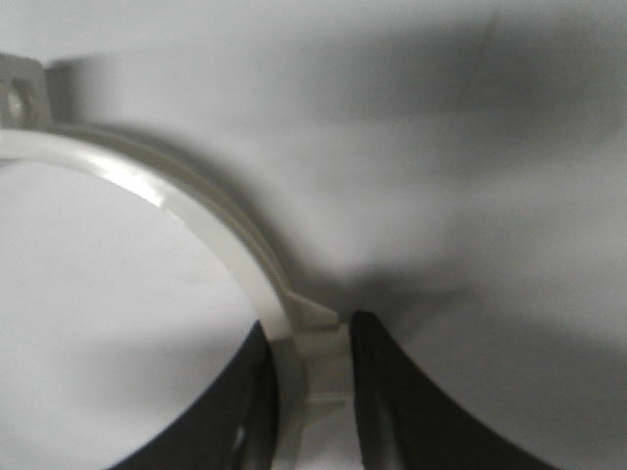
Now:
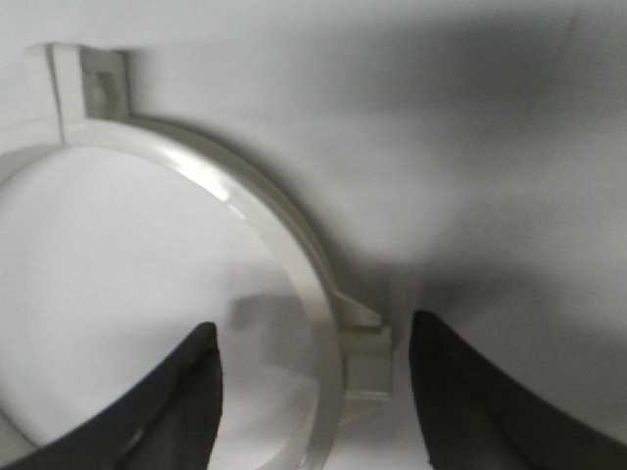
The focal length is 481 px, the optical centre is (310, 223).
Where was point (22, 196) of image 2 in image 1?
out of view
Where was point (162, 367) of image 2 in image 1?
on the gripper
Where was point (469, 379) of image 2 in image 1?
on the gripper
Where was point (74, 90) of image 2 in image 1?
out of view
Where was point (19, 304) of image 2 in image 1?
out of view
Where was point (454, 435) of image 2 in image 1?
on the gripper
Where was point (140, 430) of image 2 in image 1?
on the gripper
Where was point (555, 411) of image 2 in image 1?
on the gripper
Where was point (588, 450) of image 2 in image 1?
on the gripper
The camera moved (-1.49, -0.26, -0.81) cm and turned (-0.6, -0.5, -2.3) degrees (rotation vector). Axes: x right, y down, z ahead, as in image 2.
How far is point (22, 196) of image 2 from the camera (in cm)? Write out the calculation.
Match in image 1: out of view, so can't triangulate
Depth by eye ≈ 12.7 cm
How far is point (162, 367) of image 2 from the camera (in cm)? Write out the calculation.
Match in image 1: it moves with the camera, so can't triangulate
Depth by eye ≈ 9.1 cm
